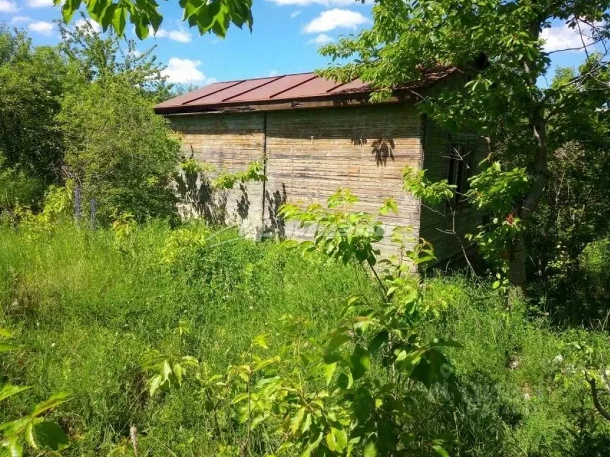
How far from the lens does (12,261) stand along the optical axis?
492 cm

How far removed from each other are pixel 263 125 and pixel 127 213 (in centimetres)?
314

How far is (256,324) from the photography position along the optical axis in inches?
173

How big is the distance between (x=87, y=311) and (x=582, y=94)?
6.06 m

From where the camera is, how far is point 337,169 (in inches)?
278

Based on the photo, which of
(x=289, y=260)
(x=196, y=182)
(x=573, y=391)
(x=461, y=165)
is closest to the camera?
(x=573, y=391)

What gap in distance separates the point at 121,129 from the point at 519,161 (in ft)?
24.2

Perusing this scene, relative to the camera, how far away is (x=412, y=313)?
203cm

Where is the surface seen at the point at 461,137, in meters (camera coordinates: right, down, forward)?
(2.78, -1.62, 7.21)

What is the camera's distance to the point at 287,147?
7770 mm

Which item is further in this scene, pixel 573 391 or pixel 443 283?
pixel 443 283

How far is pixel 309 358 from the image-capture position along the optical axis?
6.11ft

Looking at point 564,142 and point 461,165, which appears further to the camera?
point 461,165

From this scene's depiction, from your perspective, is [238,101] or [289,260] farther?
[238,101]

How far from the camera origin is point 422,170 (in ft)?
19.2

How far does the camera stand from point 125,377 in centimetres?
336

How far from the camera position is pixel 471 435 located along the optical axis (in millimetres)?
2899

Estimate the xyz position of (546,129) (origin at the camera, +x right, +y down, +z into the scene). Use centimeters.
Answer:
(337, -139, 567)

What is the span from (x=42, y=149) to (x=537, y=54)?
12906mm

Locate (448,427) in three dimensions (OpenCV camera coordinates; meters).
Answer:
(1.02, 1.42, 2.89)

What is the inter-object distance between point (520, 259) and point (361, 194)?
103 inches

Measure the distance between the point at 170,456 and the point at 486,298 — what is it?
411 centimetres

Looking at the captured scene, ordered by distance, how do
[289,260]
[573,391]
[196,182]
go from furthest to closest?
[196,182], [289,260], [573,391]
